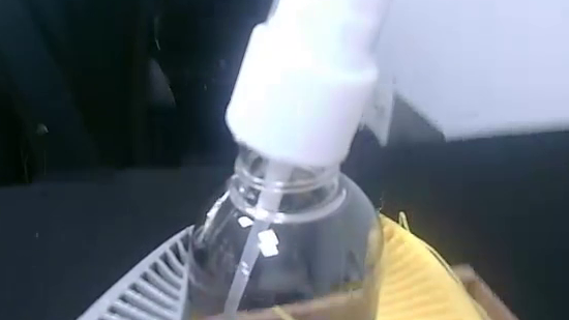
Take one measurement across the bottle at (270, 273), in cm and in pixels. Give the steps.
Real size ≈ 4.0 cm
Edges: (189, 273), (379, 273)
Size in the image = 379 − 189 = 190 px
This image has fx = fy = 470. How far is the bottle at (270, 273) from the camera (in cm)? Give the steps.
Distance = focal length × real size / size in the image = 470 × 4.0 / 190 = 9.9 cm
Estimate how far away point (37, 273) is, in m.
0.32
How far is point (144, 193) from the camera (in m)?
0.40
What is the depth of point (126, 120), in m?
0.69
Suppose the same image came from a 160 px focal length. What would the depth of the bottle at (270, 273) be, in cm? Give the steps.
Distance = focal length × real size / size in the image = 160 × 4.0 / 190 = 3.4 cm
